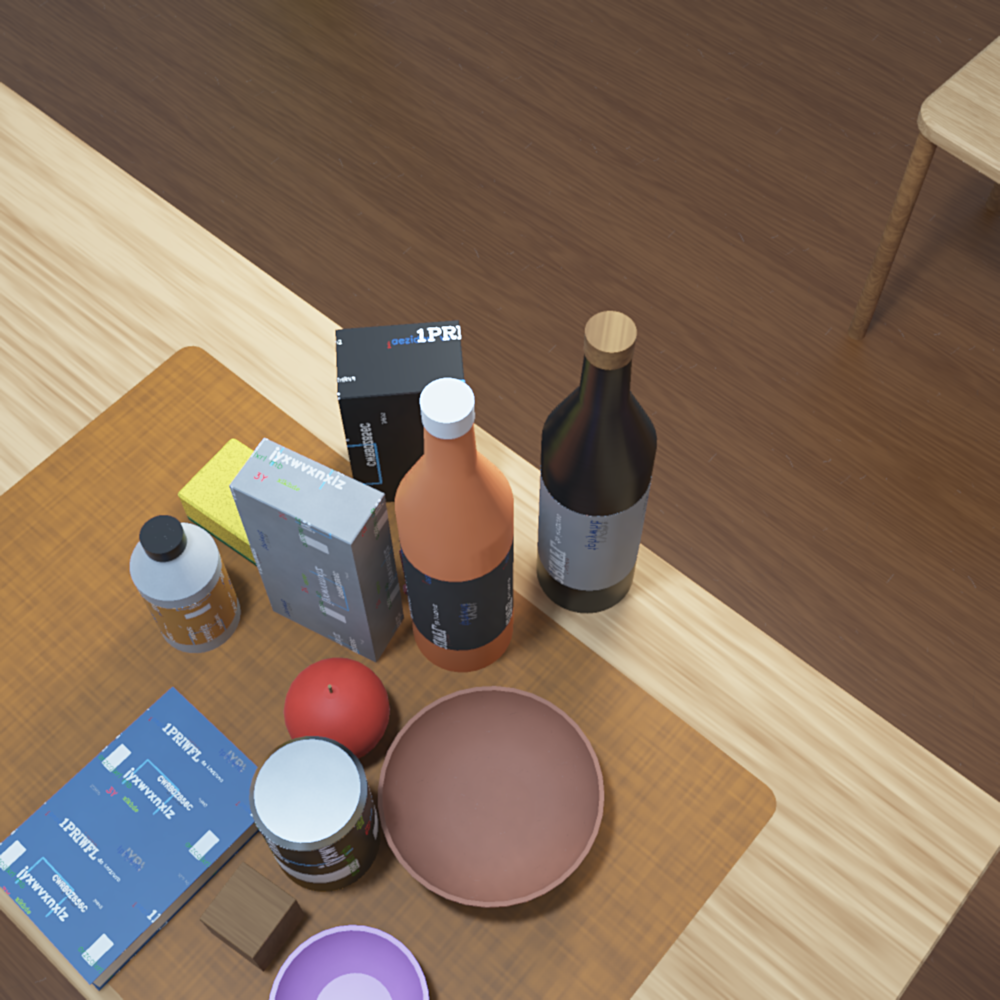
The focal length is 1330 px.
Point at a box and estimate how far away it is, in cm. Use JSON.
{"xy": [321, 548], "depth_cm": 86.0}
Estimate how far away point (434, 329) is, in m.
0.961
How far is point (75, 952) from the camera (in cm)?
86.5
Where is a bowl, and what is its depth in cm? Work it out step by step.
Position in the image: (490, 796)
Edges: (411, 875), (569, 717)
Size in the image = sqrt((569 - 411)**2 + (875 - 717)**2) = 223 px
Actual size ~ 15.1 cm
Distance = focal length * actual size / size in the image = 1330 * 15.1 / 223 = 90.1 cm
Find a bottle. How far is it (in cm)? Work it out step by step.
Position in the image: (595, 476)
Edges: (541, 459), (653, 464)
Size in the image = sqrt((653 - 541)**2 + (464 - 459)**2) = 112 px
Actual size ~ 7.2 cm
Distance = focal length * actual size / size in the image = 1330 * 7.2 / 112 = 85.5 cm
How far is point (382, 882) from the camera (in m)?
0.910
